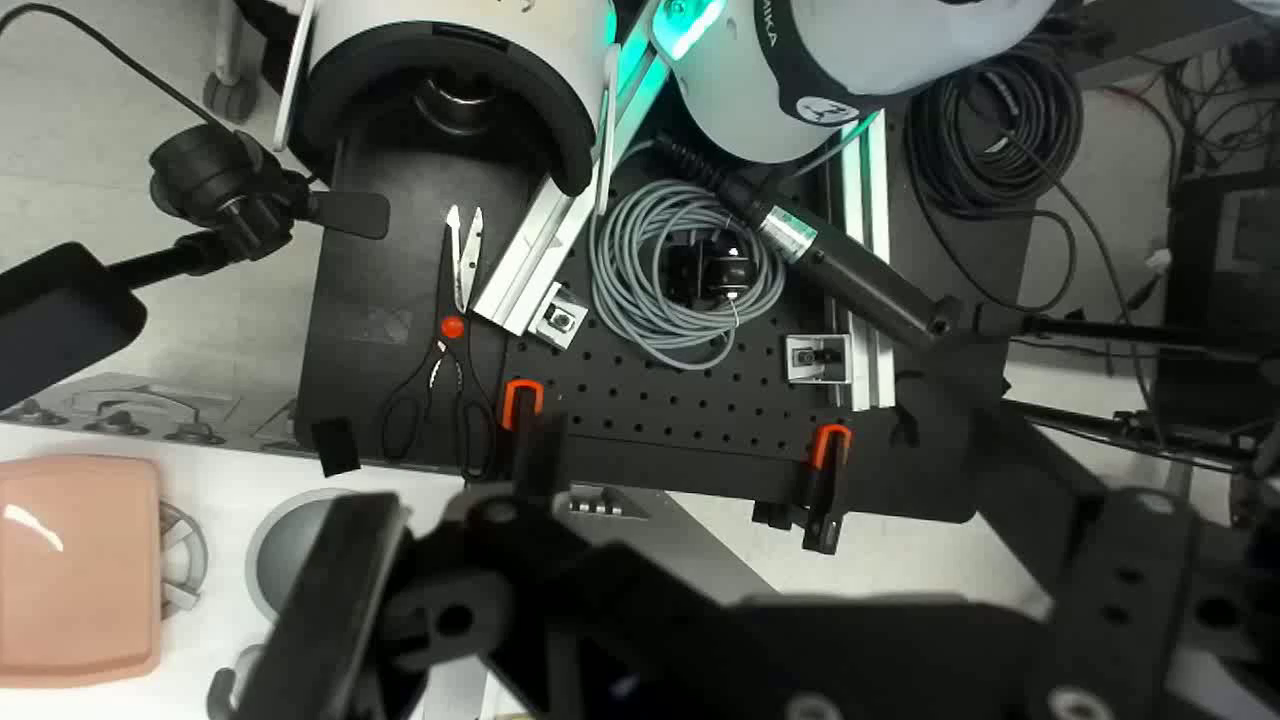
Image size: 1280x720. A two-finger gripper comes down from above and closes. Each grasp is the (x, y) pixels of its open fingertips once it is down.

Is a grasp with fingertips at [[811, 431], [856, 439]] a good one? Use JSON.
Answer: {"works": false, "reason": "off_balance"}

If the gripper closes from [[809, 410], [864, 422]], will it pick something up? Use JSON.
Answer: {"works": false, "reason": "slips"}

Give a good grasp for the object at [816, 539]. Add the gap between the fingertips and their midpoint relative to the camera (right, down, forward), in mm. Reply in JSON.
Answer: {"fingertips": [[802, 483], [847, 490]], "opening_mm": 43, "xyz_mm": [160, 109, 628]}

